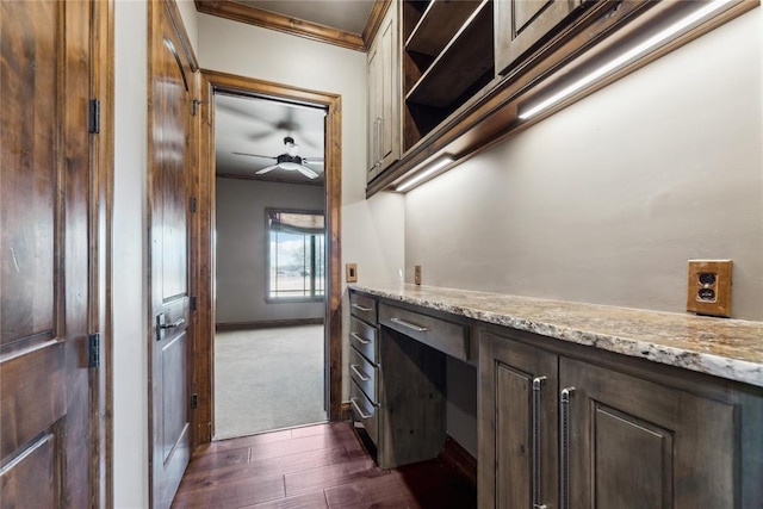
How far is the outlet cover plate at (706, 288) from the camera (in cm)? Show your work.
Opposite edges: (709, 260), (709, 316)
Actual span ≈ 14.1 cm
Span in pixels = 316 - 260 = 56 px
Focal length ≈ 330 px
Depth = focal length × actual span / span in pixels = 330 × 14.1 / 56 = 83.1 cm
